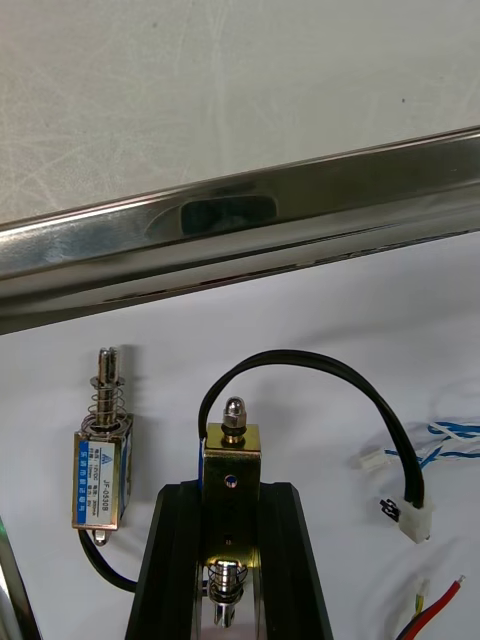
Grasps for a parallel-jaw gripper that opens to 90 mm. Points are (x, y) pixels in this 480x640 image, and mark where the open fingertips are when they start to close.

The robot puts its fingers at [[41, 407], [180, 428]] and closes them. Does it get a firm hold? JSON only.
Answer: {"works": true}

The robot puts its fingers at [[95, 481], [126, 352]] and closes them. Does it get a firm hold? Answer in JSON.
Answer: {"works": false, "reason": "finger_hits_object"}

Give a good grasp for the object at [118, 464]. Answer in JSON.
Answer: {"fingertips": [[50, 429], [170, 435]]}

